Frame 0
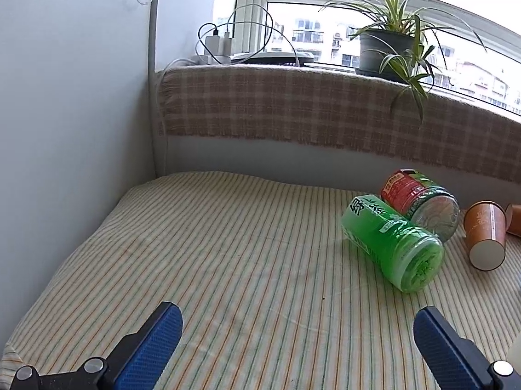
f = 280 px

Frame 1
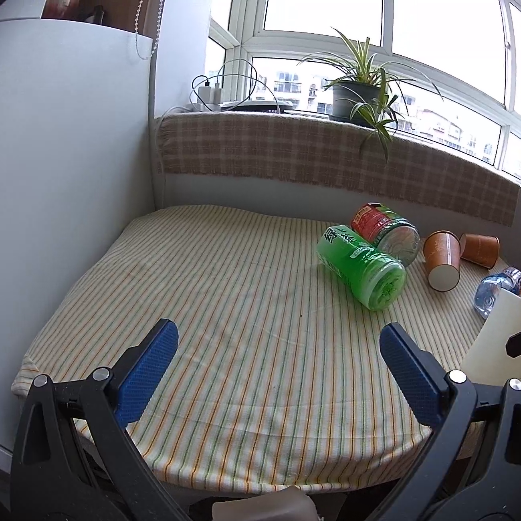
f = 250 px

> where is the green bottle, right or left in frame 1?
right
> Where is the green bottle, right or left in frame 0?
right
